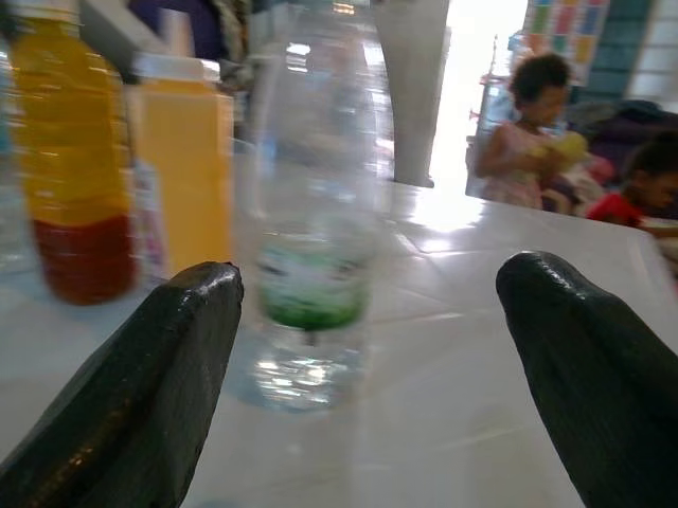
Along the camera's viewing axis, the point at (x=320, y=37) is 16.6 cm out.
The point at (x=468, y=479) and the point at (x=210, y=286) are 16.6 cm apart.
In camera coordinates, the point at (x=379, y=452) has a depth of 20.0 cm.
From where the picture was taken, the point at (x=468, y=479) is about 18.9 cm away.
